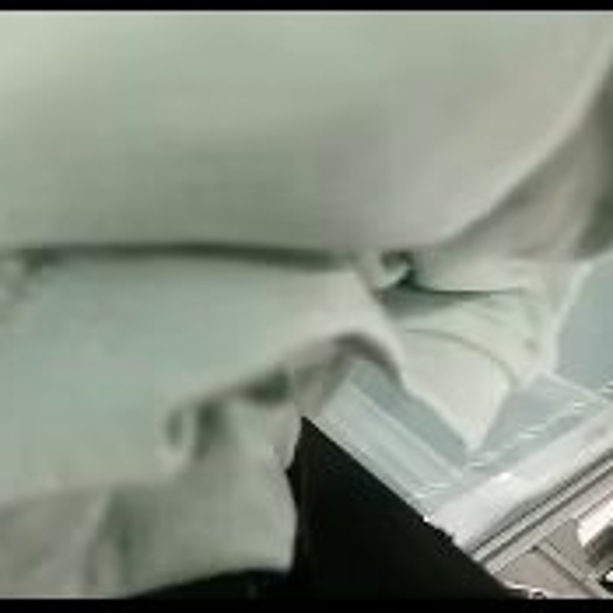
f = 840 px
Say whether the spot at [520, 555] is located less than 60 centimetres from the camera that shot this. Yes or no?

yes

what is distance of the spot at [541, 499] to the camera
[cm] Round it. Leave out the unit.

42

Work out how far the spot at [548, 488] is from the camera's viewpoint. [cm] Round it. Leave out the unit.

42

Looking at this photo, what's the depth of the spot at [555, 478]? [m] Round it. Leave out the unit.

0.42

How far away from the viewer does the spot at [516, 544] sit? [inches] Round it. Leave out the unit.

17

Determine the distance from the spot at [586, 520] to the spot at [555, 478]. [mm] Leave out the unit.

103

